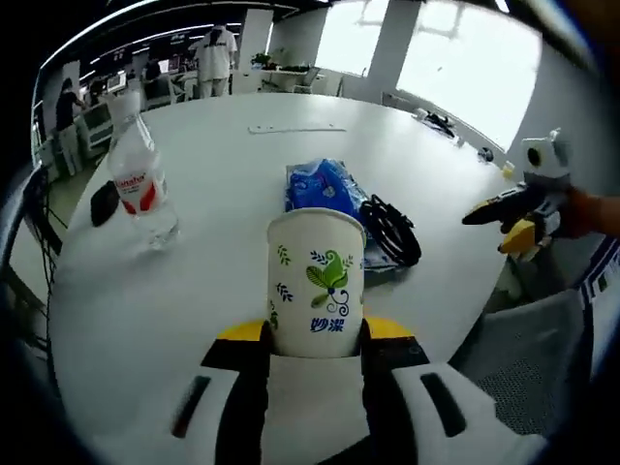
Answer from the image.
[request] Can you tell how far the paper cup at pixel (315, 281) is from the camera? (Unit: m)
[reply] 0.097 meters.
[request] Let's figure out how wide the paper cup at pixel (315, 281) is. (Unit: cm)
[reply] 5.1 centimeters.
